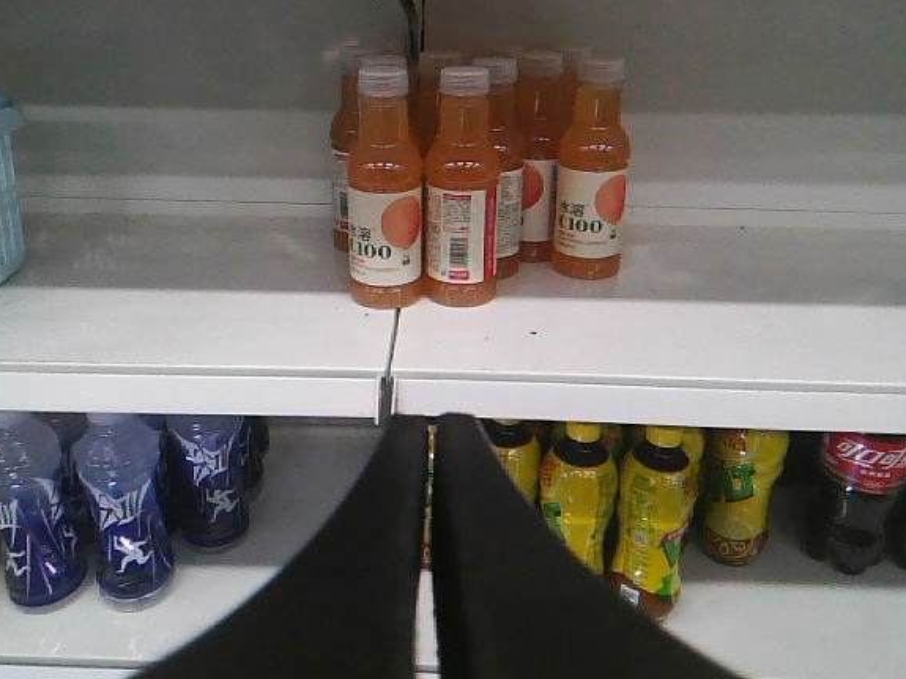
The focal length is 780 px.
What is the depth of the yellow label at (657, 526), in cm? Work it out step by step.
Actual span ~ 5.2 cm
Edge pixels: (622, 521), (684, 530)
Apparent span = sqrt((684 - 622)**2 + (530 - 521)**2) = 63 px
Distance = focal length * actual span / apparent span = 780 * 5.2 / 63 = 64.4 cm
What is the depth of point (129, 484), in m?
0.695
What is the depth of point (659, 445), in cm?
67.0
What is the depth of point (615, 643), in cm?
6.3
